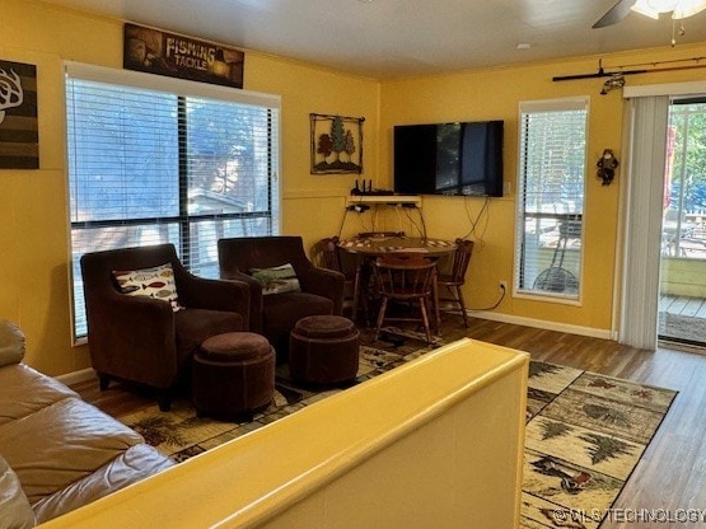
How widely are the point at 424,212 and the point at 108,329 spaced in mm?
3544

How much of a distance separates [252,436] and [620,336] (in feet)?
15.6

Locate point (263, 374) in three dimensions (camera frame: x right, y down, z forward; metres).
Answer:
(-0.51, 0.63, 3.29)

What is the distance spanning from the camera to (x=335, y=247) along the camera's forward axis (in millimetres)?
5539

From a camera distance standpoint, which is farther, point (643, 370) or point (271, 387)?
point (643, 370)

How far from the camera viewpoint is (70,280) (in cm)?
388

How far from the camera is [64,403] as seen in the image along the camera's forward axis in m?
2.40

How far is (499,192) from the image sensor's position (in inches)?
214

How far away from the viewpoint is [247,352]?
324cm

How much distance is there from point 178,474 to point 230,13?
3626 millimetres

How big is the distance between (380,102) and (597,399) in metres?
3.99

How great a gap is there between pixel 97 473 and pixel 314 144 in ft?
13.6

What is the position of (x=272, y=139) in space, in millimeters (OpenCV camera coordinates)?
(-724, -1135, 5188)

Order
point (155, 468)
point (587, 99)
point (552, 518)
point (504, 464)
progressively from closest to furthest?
point (504, 464)
point (155, 468)
point (552, 518)
point (587, 99)

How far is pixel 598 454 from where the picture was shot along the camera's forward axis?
289 centimetres

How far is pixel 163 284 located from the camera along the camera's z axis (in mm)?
3863

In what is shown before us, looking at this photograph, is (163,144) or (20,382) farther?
(163,144)

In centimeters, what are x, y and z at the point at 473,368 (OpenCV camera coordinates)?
(25, 21, 116)

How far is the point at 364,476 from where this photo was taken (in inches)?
33.6

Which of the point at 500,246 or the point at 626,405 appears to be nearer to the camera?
the point at 626,405

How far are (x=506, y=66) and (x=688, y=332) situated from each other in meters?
2.92

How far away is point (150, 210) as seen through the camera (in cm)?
433

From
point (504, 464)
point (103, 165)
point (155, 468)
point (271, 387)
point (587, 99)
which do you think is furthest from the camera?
point (587, 99)
